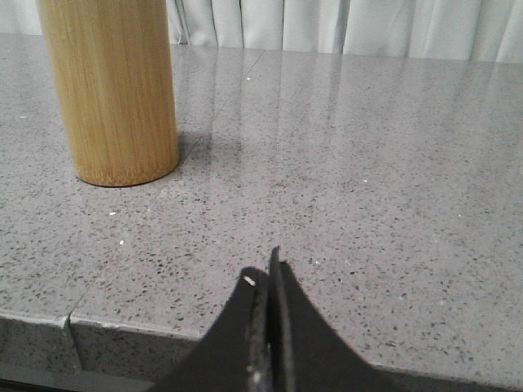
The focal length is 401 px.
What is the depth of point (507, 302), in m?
0.205
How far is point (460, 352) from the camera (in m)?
0.178
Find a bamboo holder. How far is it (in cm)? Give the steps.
Position in the image: (111, 90)
Endpoints: (58, 95), (172, 85)
Apparent span = √((172 - 58)² + (95 - 85)²) = 114 px
Physical span ≈ 7.6 cm
Depth = focal length · physical span / apparent span = 401 · 7.6 / 114 = 26.7 cm
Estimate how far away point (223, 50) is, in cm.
71.4
